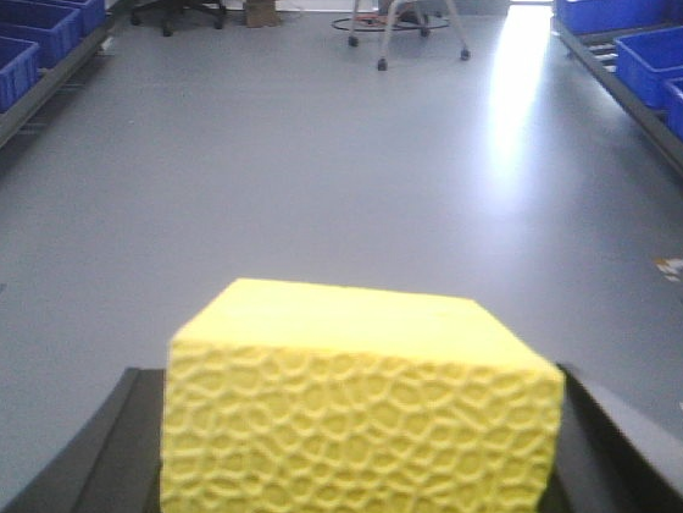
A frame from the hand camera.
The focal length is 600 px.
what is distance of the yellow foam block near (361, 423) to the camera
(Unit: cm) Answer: 8.4 centimeters
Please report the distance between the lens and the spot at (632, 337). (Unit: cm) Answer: 158.9 centimeters
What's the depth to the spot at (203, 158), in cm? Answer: 245.8 centimeters
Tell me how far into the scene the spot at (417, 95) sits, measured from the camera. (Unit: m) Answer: 2.992 meters
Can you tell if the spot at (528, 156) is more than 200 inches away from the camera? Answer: no
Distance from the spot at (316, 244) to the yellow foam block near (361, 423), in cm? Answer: 187.9 centimeters
